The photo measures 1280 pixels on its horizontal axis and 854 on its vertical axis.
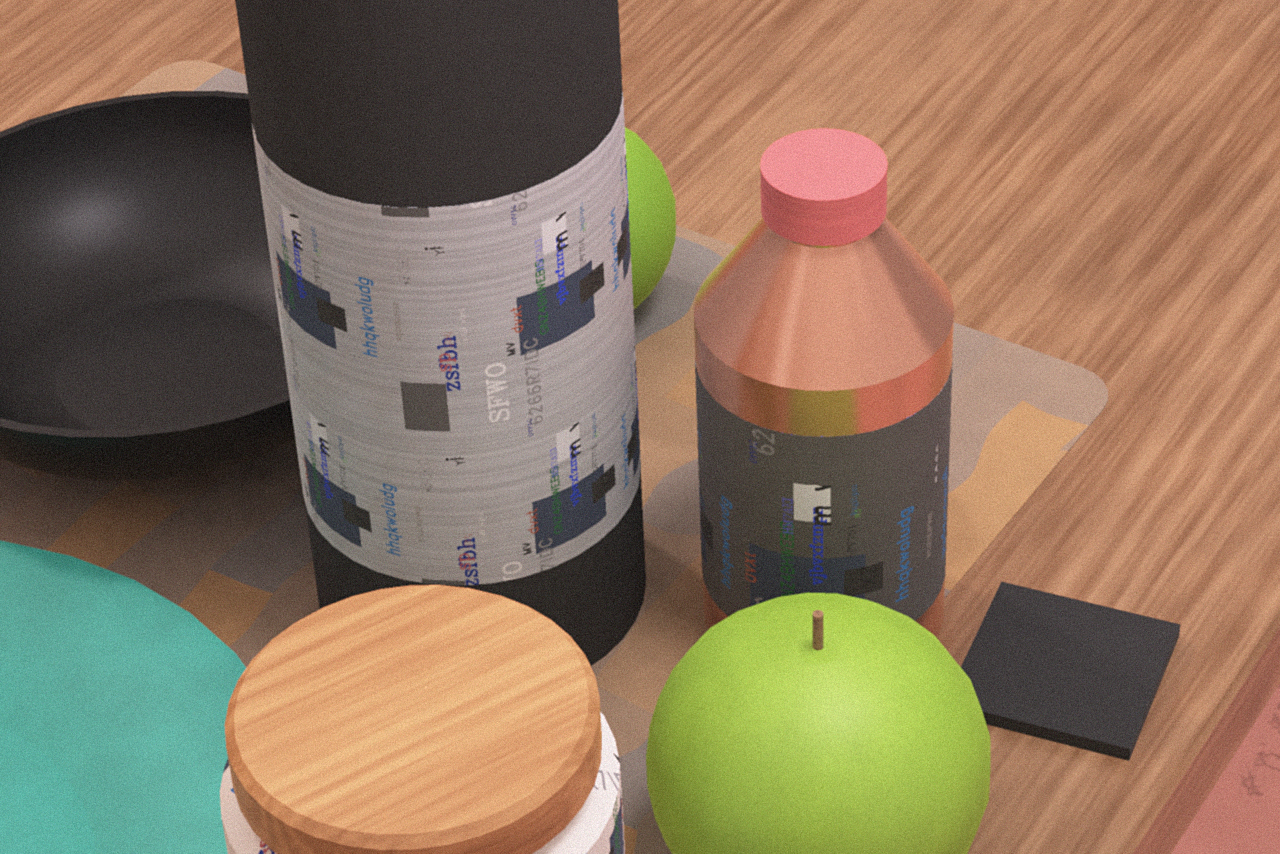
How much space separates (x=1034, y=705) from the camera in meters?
0.78

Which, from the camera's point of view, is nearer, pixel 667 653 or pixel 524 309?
pixel 524 309

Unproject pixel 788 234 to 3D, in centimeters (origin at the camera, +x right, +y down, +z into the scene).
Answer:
(3.5, -4.5, 73.0)

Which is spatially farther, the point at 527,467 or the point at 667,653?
the point at 667,653

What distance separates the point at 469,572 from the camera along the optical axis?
77.1 cm

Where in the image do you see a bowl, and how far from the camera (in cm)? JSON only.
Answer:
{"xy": [138, 291], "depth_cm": 93.5}

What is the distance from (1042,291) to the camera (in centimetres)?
92.6

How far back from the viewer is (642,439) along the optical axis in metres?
0.88

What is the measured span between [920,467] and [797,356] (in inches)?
1.95

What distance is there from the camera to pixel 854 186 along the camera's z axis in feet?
2.38

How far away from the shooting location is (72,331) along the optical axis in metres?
0.92

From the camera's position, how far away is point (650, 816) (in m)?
0.77

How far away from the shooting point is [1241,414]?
0.88 m

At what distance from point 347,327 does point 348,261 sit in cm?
2.0

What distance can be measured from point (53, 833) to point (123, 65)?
0.36 m

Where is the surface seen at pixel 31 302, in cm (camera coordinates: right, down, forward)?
(-18.2, -3.7, 92.5)

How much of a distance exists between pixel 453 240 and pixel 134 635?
6.36 inches

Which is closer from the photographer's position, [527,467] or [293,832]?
[293,832]
